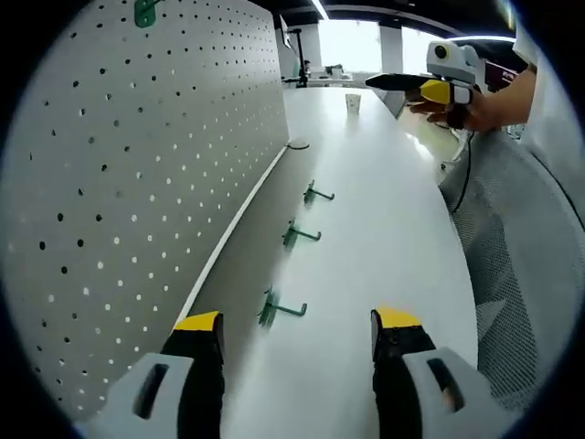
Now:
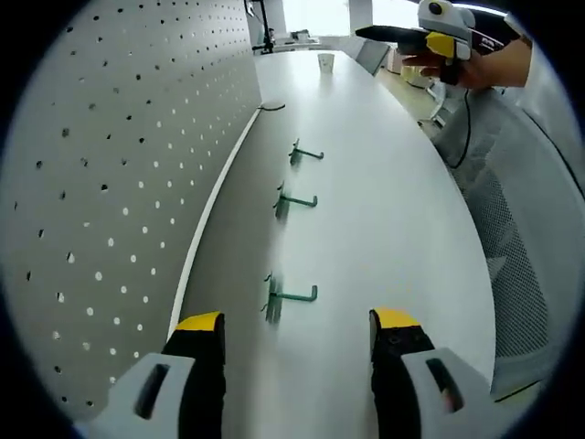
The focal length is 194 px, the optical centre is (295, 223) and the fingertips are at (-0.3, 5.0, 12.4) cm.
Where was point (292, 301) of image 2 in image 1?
[284, 313]
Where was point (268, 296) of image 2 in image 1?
[264, 305]
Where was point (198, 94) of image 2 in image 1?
[218, 122]
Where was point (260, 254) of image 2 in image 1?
[265, 272]
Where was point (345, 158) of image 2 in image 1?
[356, 199]
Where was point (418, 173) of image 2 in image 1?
[418, 216]
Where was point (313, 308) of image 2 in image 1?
[301, 321]
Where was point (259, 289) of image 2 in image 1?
[258, 299]
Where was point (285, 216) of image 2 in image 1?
[291, 246]
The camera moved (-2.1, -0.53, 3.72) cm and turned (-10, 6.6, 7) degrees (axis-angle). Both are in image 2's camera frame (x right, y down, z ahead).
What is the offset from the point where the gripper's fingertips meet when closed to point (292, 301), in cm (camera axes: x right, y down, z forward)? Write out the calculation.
In image 1: (284, 313)
Lens distortion: too large to triangulate
Estimated depth ≈ 15.9 cm
Right of the camera ≈ -0.3 cm
Down from the camera ≈ 6.8 cm
Offset = (right, down, depth) - fingertips = (-0.3, 6.8, 15.9) - (-0.3, 5.0, 12.4) = (0.0, 1.8, 3.5) cm
Would closing now pinch that exact spot? no
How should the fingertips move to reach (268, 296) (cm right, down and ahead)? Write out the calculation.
In image 1: (264, 305)
Lens distortion: too large to triangulate
Estimated depth ≈ 15.6 cm
Right of the camera ≈ -2.3 cm
Down from the camera ≈ 6.2 cm
Offset = (right, down, depth) - fingertips = (-2.3, 6.2, 15.6) - (-0.3, 5.0, 12.4) = (-2.0, 1.2, 3.2) cm
Would closing now pinch that exact spot? no
